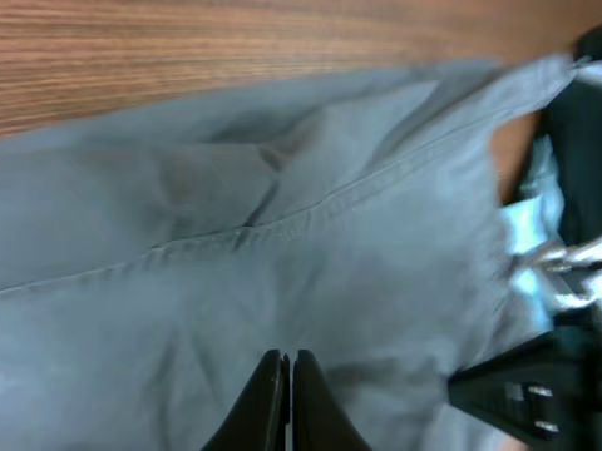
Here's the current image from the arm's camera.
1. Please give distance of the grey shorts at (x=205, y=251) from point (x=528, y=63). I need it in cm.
Roughly 37.6 cm in a straight line.
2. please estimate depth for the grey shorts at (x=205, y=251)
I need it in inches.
I'd estimate 7.2 in.
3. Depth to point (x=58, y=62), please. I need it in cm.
Close to 14.3 cm.
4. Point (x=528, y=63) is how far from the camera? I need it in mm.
Roughly 393 mm.
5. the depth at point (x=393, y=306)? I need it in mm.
Around 272 mm.
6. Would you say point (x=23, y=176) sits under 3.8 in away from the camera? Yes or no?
No.
